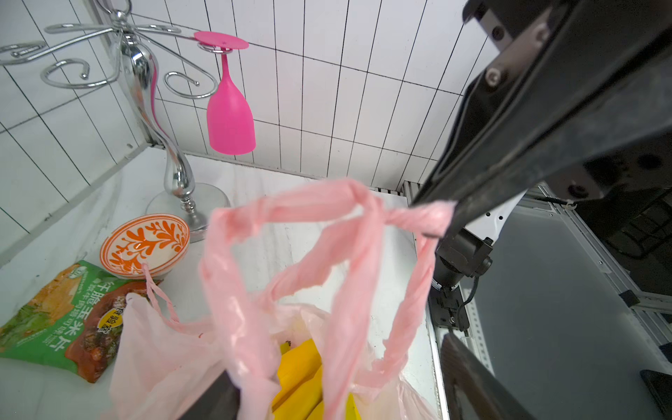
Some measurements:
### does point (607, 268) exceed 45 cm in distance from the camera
yes

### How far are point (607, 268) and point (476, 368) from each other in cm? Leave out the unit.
86.2

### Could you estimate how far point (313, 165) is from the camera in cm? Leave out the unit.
69.1

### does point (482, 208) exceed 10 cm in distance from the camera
no

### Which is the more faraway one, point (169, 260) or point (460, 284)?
point (460, 284)

